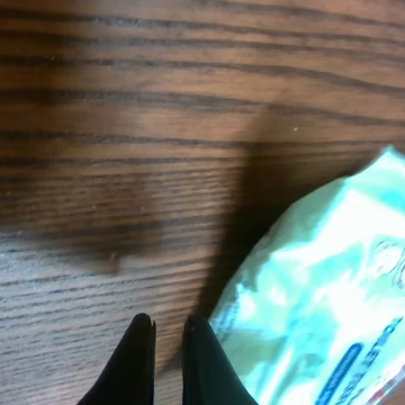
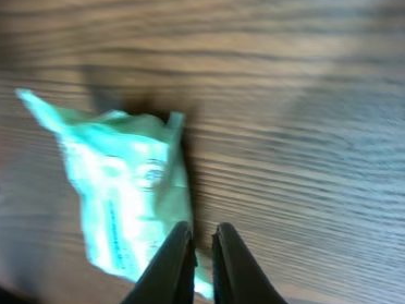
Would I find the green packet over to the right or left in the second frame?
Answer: left
